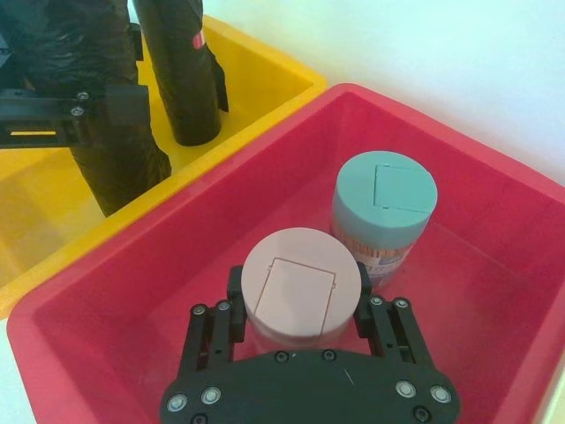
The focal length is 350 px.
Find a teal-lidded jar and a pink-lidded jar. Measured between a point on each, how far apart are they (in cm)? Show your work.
Teal-lidded jar: pixel (383, 208), depth ≈ 16.3 cm
Pink-lidded jar: pixel (301, 283), depth ≈ 14.4 cm
Offset in the image plane ≈ 5.1 cm
Depth offset = 16.3 − 14.4 = 1.9 cm
Straight-line distance = √(offset in the image plane² + depth offset²) = √(5.1² + 1.9²) = 5.4 cm
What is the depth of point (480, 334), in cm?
20.6
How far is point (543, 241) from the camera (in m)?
0.197
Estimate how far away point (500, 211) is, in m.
0.206
